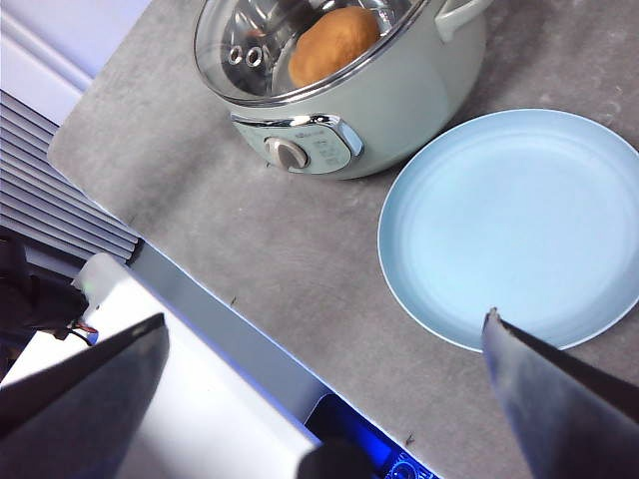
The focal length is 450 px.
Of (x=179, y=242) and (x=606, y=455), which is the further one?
(x=179, y=242)

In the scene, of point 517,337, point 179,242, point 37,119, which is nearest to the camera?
point 517,337

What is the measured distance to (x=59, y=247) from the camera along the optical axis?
152.6 centimetres

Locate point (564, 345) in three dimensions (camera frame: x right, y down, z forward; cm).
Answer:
(15.4, 7.0, 29.3)

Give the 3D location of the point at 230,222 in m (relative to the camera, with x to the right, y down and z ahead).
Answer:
(-0.110, -0.018, 0.506)

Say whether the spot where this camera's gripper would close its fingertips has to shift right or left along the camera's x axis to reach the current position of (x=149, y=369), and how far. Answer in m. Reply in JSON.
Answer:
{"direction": "left", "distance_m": 0.045}

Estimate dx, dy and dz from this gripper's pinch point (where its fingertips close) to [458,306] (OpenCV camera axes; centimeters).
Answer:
(10.2, 2.7, 21.5)

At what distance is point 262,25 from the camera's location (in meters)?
0.456

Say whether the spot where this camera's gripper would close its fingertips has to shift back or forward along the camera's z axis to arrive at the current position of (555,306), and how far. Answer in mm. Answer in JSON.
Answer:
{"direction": "forward", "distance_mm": 185}

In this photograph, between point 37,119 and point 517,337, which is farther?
point 37,119

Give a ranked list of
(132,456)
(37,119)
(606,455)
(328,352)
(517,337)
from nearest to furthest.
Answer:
1. (606,455)
2. (517,337)
3. (328,352)
4. (132,456)
5. (37,119)

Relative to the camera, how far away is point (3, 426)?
0.236 ft

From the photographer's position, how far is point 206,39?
423mm

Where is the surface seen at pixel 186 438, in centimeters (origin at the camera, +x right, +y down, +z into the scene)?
(-13.2, 18.8, 42.4)

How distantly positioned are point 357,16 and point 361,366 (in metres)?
0.301

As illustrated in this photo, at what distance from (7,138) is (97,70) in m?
0.323

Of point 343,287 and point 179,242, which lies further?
point 179,242

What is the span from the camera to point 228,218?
511 mm

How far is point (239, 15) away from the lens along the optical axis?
1.457 feet

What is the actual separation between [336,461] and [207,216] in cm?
44.0

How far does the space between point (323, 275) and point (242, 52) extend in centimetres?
23.0

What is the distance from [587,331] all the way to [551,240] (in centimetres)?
7.3

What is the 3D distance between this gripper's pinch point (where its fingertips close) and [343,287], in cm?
27.5

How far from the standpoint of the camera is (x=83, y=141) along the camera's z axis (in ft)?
2.380

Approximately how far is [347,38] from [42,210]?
1397 millimetres

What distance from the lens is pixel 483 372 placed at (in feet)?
1.076

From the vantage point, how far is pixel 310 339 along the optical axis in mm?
403
